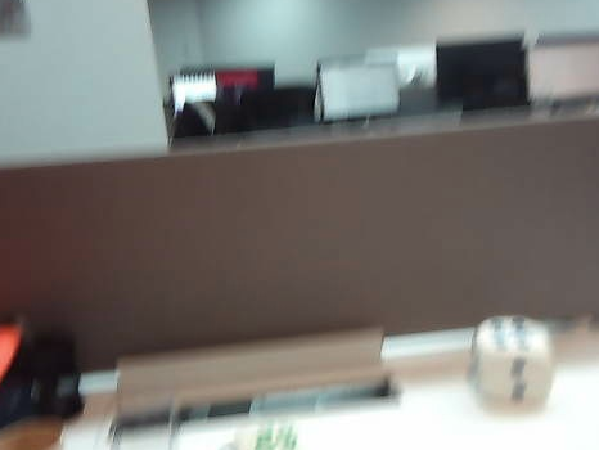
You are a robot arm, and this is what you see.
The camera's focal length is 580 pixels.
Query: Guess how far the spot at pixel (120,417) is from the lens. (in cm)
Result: approx. 73.7 cm
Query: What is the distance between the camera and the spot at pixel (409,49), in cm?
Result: approx. 451.5 cm
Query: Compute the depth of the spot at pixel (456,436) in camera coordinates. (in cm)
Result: approx. 64.8 cm
